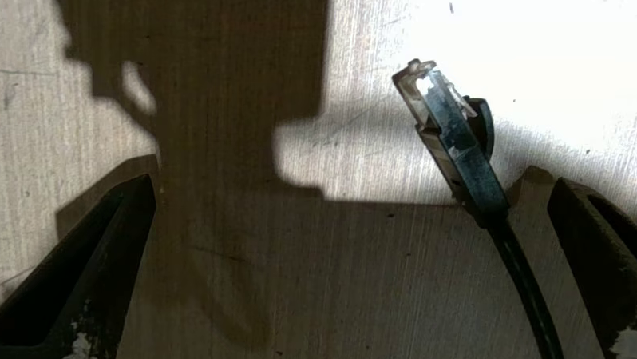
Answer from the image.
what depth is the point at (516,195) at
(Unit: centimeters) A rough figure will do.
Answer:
I'd say 14cm.
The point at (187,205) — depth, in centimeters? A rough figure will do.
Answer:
About 15cm.
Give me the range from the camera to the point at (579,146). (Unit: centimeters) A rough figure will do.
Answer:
Around 14cm.
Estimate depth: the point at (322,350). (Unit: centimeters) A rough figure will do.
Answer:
Approximately 16cm.
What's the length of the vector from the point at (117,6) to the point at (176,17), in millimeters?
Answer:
That's roughly 16mm.
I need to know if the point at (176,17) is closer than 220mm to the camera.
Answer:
yes
